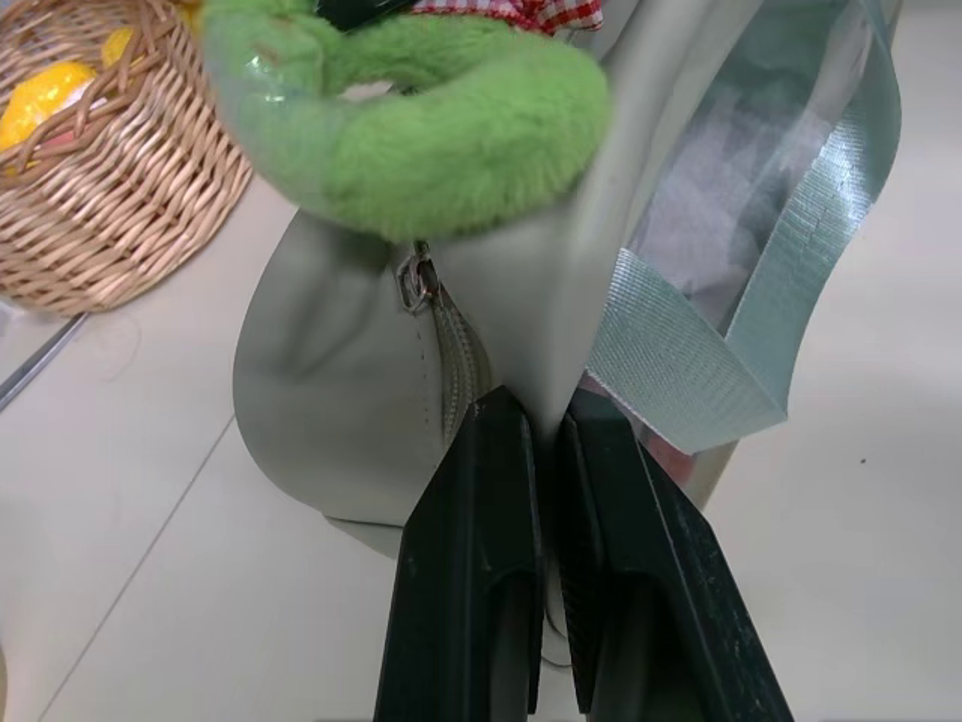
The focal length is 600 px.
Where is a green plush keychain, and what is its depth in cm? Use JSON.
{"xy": [499, 124], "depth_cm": 7.1}
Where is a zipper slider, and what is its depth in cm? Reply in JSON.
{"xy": [418, 286], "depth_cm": 10.8}
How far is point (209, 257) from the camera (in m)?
0.353
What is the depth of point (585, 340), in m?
0.081
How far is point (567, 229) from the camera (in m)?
0.076
